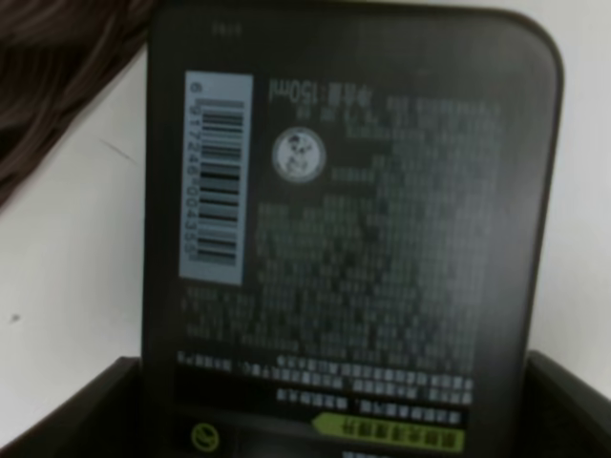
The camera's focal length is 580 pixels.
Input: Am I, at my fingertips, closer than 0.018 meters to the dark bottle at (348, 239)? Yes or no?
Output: no
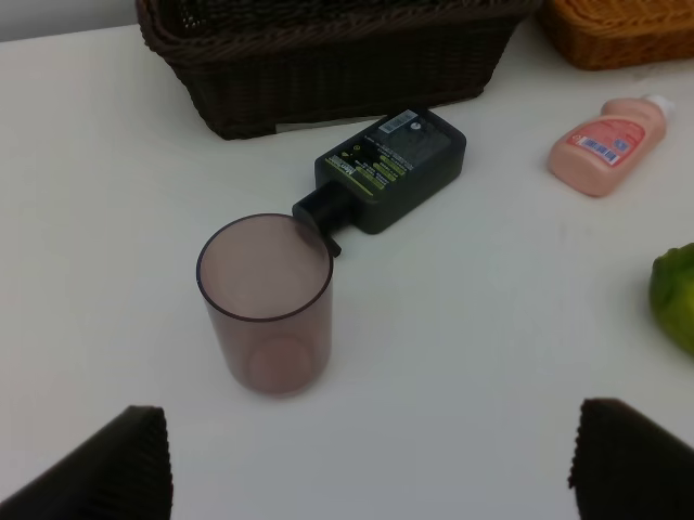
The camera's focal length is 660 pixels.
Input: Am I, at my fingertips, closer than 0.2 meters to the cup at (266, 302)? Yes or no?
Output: no
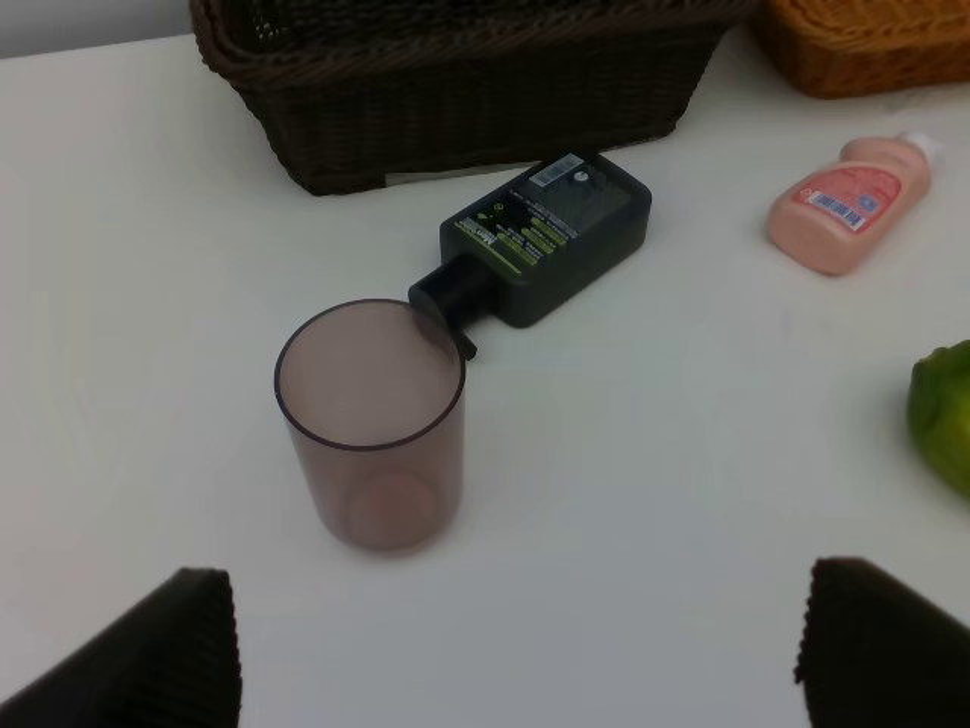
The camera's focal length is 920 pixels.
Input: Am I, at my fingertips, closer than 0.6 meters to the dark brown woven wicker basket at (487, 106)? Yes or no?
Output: yes
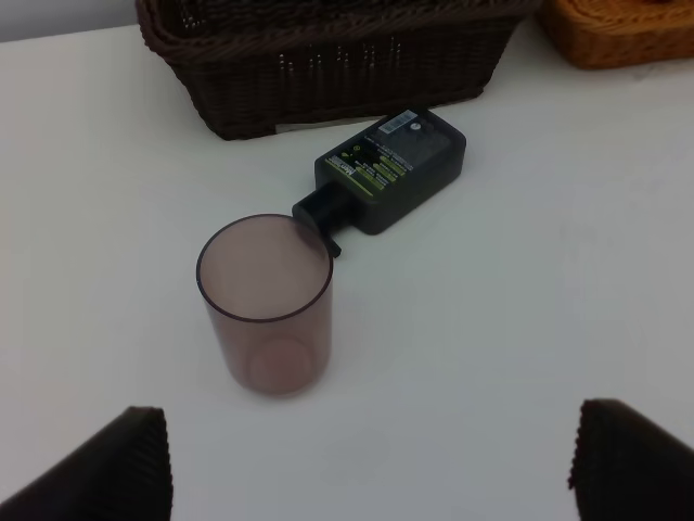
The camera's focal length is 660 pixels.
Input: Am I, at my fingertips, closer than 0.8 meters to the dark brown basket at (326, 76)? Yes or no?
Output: yes
